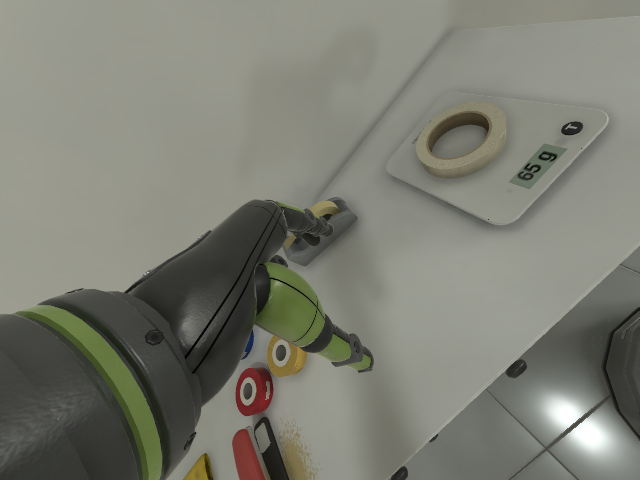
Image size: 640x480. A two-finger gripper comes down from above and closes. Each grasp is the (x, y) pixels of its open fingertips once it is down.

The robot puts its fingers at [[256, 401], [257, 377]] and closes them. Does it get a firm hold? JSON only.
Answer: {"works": false, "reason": "too_narrow"}

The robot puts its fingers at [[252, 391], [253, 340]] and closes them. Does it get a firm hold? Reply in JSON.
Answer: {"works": false, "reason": "finger_hits_object"}

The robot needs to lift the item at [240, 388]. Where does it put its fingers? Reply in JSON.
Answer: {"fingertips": [[257, 362], [257, 419]]}

